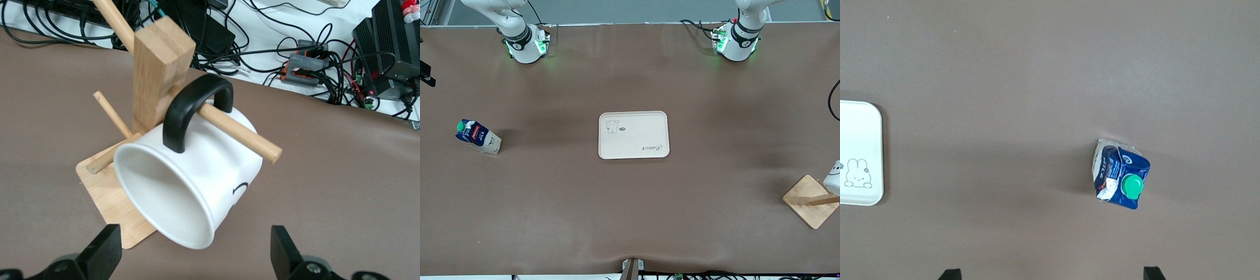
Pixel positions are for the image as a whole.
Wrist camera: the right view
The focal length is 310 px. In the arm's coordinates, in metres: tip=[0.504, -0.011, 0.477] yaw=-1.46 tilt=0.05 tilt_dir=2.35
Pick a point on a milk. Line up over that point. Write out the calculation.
Milk: pixel (1120, 178)
Spot straight below the gripper: (1075, 154)
Gap right in the picture ≈ 0.071 m
Gap up in the picture ≈ -0.008 m
Picture right, in the arm's axes = (cos(yaw), sin(yaw)) = (cos(-1.46), sin(-1.46)) = (0.111, -0.994)
Picture up, in the arm's axes = (-sin(yaw), cos(yaw)) = (0.994, 0.111)
Move = gap right · picture right + gap up · picture up = 0.071 · (0.111, -0.994) + (-0.008) · (0.994, 0.111) = (0.000, -0.071) m
New position = tip + move = (0.504, -0.011) + (0.000, -0.071) = (0.504, -0.082) m
Distance to move = √(0.000² + (-0.071)²) = 0.071 m
Lined up before the move (within 0.02 m)? 0.071 ≥ 0.02, so no
